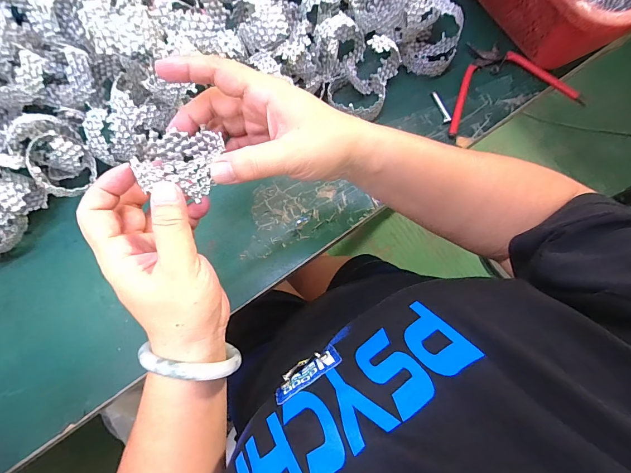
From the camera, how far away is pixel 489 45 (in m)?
0.406

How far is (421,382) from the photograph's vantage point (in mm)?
194

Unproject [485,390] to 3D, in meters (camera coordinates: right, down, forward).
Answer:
(0.088, 0.080, 0.175)

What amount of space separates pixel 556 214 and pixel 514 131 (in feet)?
3.706

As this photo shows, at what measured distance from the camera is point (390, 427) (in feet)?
0.607

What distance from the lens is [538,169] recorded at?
28.3 centimetres

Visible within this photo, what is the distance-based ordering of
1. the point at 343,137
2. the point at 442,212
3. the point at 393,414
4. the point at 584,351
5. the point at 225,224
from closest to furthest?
the point at 584,351
the point at 393,414
the point at 343,137
the point at 442,212
the point at 225,224

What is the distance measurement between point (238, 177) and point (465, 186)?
179 millimetres

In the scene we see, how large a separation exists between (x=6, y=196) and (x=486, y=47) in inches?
21.04

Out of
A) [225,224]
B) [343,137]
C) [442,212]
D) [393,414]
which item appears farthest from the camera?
[225,224]

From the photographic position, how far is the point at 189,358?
211 millimetres

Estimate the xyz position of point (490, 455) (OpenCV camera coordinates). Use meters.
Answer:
(0.081, 0.102, 0.156)

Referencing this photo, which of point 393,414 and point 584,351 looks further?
point 393,414

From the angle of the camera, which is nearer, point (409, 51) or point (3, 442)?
point (3, 442)

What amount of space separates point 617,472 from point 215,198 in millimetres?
354

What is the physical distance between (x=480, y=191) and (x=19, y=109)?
446 millimetres

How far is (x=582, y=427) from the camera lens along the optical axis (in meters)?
0.144

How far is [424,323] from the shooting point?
22.1 centimetres

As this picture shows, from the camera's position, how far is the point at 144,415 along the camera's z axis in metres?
0.223

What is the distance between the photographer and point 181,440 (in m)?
0.220

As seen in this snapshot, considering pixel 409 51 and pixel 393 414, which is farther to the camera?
pixel 409 51

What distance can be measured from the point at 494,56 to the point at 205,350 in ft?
1.457

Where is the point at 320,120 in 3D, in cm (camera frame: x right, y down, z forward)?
(0.3, -7.4, 21.5)
